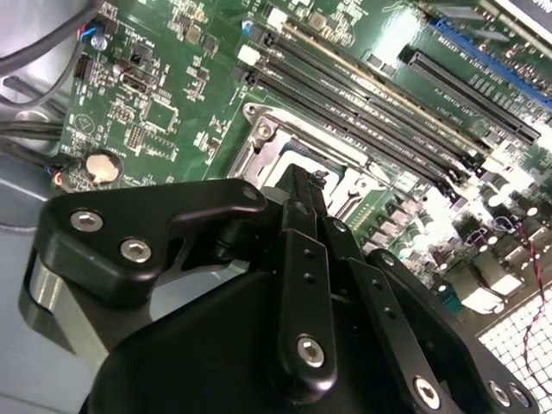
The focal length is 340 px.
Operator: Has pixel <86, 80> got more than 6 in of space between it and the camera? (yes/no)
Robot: Yes
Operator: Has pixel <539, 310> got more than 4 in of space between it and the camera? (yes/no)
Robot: Yes
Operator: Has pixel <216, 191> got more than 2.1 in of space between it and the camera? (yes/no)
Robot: Yes
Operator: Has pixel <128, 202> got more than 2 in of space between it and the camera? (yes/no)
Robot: Yes
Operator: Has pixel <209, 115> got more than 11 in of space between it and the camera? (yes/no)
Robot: No
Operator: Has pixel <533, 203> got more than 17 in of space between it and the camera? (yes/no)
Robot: No
